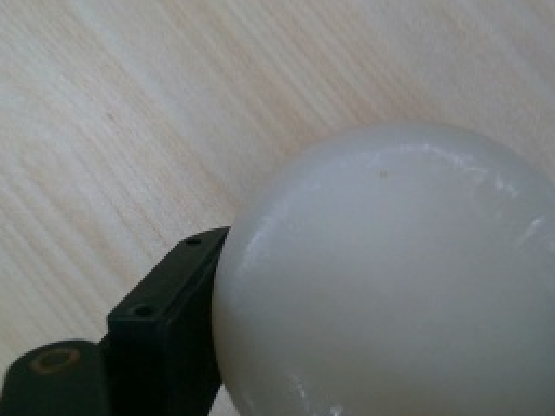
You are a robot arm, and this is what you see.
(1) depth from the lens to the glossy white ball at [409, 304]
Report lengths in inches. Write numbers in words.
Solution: Three inches
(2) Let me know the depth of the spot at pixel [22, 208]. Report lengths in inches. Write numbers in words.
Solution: Five inches
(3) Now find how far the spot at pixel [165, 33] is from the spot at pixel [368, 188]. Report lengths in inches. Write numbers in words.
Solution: Three inches
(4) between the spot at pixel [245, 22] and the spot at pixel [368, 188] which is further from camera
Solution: The spot at pixel [245, 22]
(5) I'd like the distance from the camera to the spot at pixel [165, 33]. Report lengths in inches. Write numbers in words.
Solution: Five inches
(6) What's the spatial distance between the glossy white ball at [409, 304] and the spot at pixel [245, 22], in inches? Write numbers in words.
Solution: Four inches
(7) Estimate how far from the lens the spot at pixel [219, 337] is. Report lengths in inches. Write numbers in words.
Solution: Three inches
